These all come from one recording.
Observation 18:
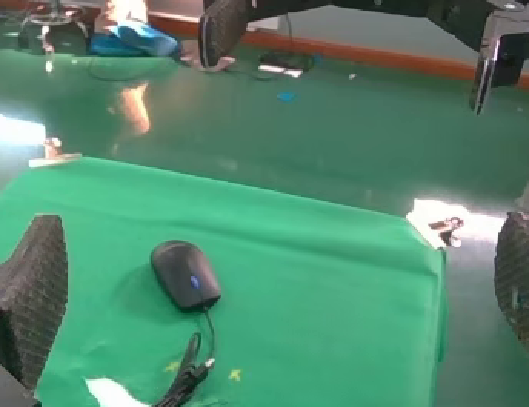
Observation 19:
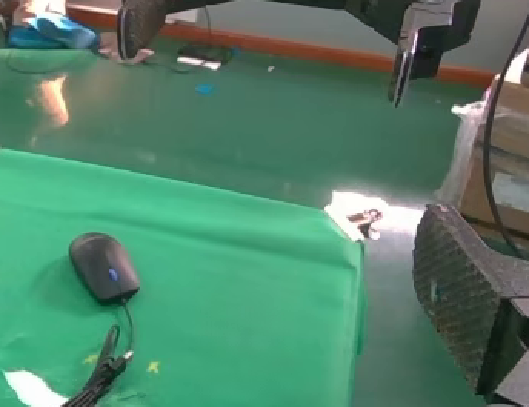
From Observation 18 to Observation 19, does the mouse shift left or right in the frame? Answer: left
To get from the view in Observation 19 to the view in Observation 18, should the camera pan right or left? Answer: left
